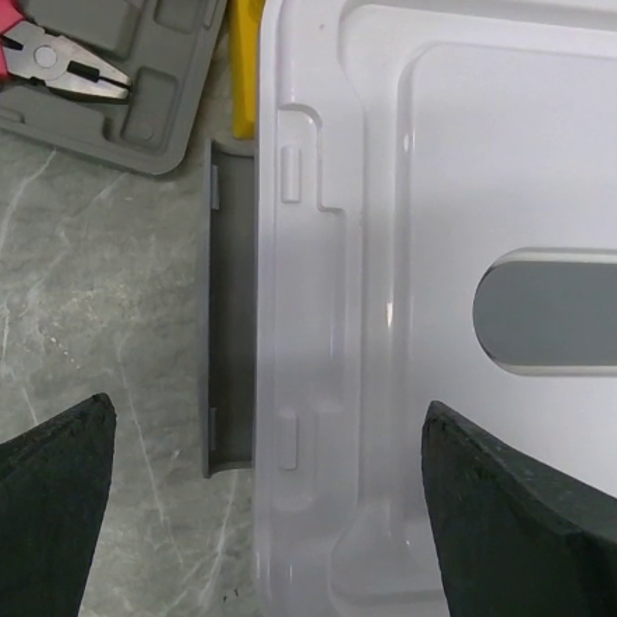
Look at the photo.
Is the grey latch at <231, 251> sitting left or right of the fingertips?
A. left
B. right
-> A.
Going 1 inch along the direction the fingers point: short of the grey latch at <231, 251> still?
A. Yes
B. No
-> A.
